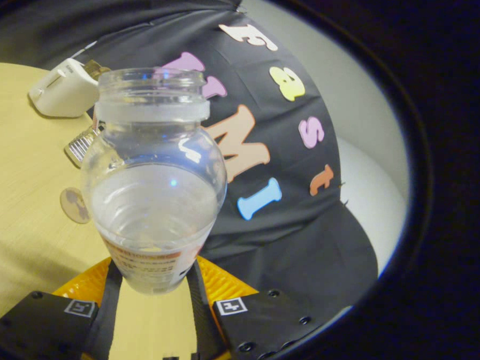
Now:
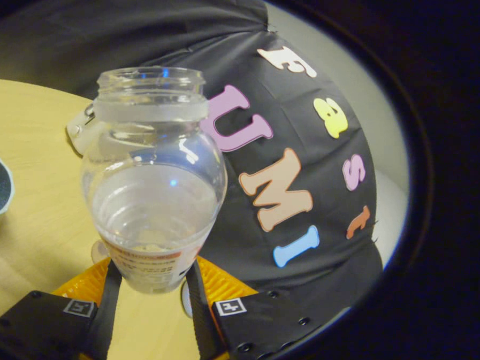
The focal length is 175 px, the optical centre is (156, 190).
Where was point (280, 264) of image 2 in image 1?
[246, 217]
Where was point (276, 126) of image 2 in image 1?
[230, 86]
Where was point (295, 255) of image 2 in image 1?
[260, 207]
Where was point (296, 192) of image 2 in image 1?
[252, 145]
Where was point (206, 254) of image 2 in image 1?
hidden
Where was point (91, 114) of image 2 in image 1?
[53, 79]
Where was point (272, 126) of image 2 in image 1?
[226, 86]
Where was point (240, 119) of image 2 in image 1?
hidden
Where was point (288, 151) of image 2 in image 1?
[241, 107]
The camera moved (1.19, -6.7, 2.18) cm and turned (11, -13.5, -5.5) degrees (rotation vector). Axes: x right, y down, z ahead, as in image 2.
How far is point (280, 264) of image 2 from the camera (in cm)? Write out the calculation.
In image 1: (246, 217)
Lens distortion: too large to triangulate
Estimated depth ~ 62.5 cm
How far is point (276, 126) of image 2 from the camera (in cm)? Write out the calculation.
In image 1: (230, 86)
Lens distortion: too large to triangulate
Estimated depth ~ 60.1 cm
